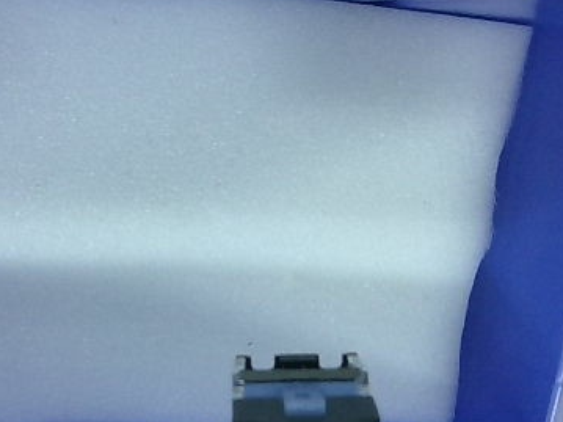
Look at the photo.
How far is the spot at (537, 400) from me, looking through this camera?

0.287 metres

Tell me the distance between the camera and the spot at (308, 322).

0.295 metres

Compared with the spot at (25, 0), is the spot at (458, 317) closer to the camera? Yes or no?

no

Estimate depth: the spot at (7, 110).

0.248 metres

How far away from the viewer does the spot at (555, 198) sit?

0.275 metres

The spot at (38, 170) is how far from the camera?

0.256 metres

